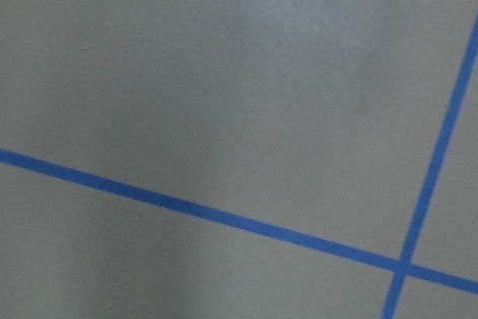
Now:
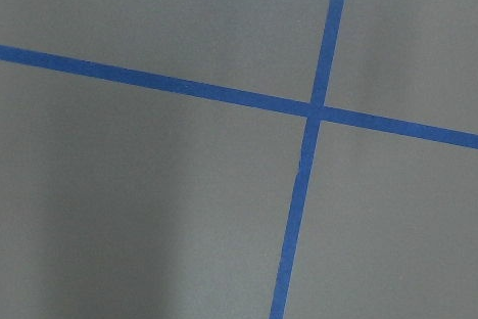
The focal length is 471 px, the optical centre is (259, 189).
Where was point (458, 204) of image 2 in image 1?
out of view
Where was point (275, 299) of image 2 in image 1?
out of view
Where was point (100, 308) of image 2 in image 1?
out of view
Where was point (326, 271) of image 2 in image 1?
out of view
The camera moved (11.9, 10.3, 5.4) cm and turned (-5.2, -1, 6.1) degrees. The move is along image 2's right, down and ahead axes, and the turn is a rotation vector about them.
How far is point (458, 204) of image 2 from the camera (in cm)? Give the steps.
In image 1: out of view, so can't triangulate
Depth ≈ 35.5 cm
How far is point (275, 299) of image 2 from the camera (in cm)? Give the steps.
In image 1: out of view, so can't triangulate
Depth ≈ 35.2 cm
